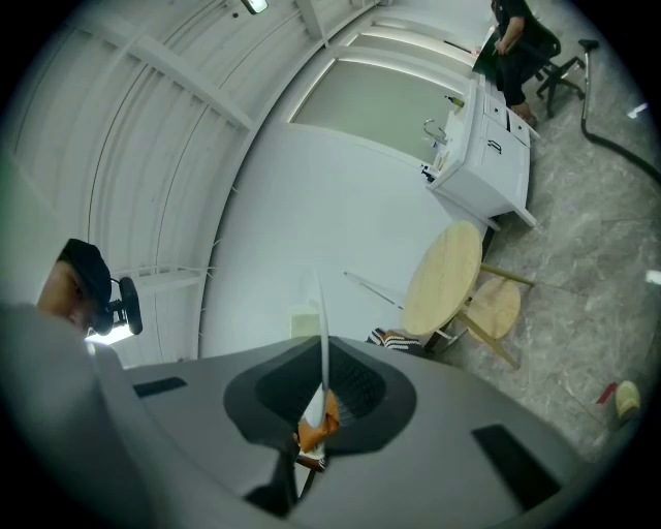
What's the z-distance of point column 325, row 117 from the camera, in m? around 1.4 m
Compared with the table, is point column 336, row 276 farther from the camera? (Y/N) Y
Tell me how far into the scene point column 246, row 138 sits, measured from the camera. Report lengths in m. around 1.3 m
